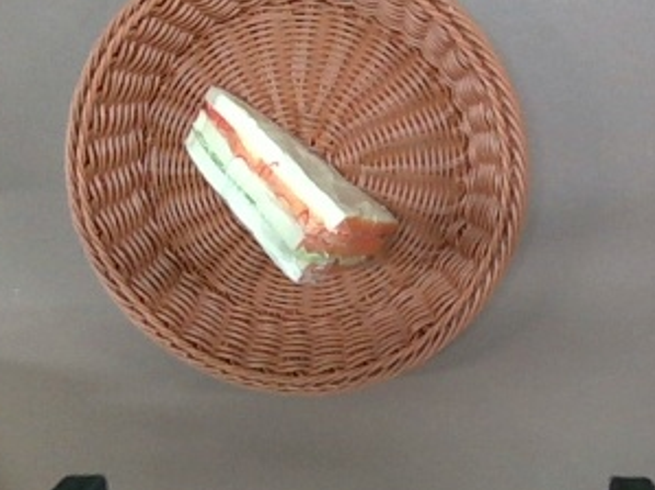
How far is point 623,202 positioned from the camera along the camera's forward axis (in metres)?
0.576

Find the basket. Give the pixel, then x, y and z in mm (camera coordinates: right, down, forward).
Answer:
[384,88], at (39, -105, 563)

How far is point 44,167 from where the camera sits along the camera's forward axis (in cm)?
61.8

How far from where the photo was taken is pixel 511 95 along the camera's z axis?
51.2cm

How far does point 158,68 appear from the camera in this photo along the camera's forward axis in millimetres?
571

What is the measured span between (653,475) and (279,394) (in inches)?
11.32

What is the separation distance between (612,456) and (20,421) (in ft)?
1.451

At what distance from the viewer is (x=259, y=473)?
655mm

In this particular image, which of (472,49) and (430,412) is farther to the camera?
(430,412)

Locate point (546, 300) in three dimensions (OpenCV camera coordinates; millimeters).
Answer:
(158, 40, 598)

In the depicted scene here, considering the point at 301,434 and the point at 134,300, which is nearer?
the point at 134,300

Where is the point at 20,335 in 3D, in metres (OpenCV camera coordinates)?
(-0.220, 0.065, 0.650)

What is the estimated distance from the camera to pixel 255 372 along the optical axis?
579mm

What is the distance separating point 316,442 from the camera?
2.114ft

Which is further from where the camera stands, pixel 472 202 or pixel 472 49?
pixel 472 202

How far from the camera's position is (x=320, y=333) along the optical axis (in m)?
0.598

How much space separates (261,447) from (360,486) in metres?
0.080

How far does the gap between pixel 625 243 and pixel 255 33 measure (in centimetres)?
29.3
